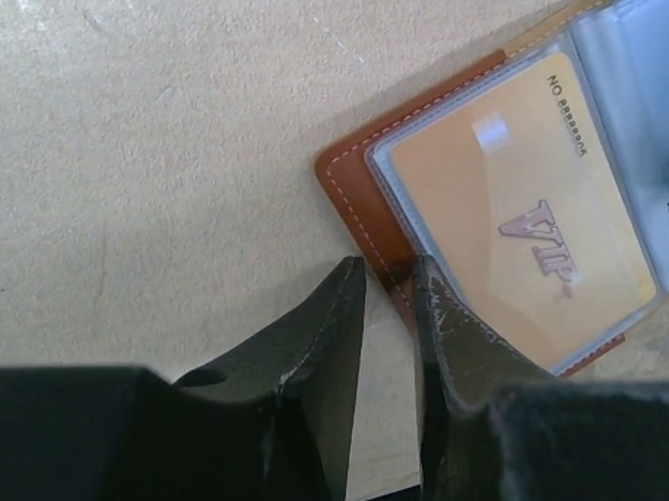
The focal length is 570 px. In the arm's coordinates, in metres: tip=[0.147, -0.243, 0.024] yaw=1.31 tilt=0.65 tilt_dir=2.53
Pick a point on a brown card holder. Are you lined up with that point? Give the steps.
Brown card holder: at (342, 168)
Spot straight below the gripper: (380, 255)
Error right in the image ≈ -0.010 m
Error up in the image ≈ 0.024 m
Image right, in the arm's axes = (cos(yaw), sin(yaw)) = (cos(1.31), sin(1.31)) = (0.258, 0.966)
Image up, in the arm's axes = (-sin(yaw), cos(yaw)) = (-0.966, 0.258)
Move = error right × image right + error up × image up = -0.010 × (0.258, 0.966) + 0.024 × (-0.966, 0.258) = (-0.026, -0.003) m
Target = tip + move = (0.147, -0.243) + (-0.026, -0.003) = (0.121, -0.246) m
Length of the move = √((-0.026)² + (-0.003)²) = 0.026 m
Lined up (within 0.02 m)? 0.026 ≥ 0.02, so no
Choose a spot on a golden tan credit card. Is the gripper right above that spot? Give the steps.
Golden tan credit card: at (501, 183)
Spot straight below the gripper: (380, 255)
Error right in the image ≈ 0.033 m
Error up in the image ≈ 0.019 m
Image right, in the arm's axes = (cos(yaw), sin(yaw)) = (cos(1.31), sin(1.31)) = (0.258, 0.966)
Image up, in the arm's axes = (-sin(yaw), cos(yaw)) = (-0.966, 0.258)
Move = error right × image right + error up × image up = 0.033 × (0.258, 0.966) + 0.019 × (-0.966, 0.258) = (-0.010, 0.037) m
Target = tip + move = (0.147, -0.243) + (-0.010, 0.037) = (0.137, -0.206) m
Length of the move = √((-0.010)² + 0.037²) = 0.038 m
Lined up (within 0.02 m)? 0.038 ≥ 0.02, so no
